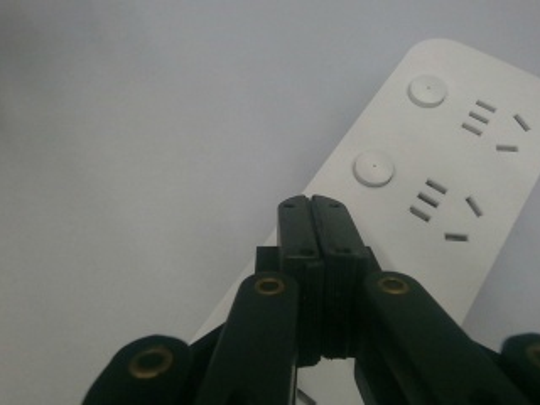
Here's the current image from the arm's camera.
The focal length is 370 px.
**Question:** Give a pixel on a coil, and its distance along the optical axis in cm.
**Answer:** Coil not visible.

**Question:** What's the camera depth reading for the strip at (451,161)? Measure in cm. A rough figure will do. Digits only.
**Answer:** 14

**Question:** What's the camera's distance to the round button at (373,167)? Measure in cm. A rough figure will do. Digits only.
**Answer:** 14

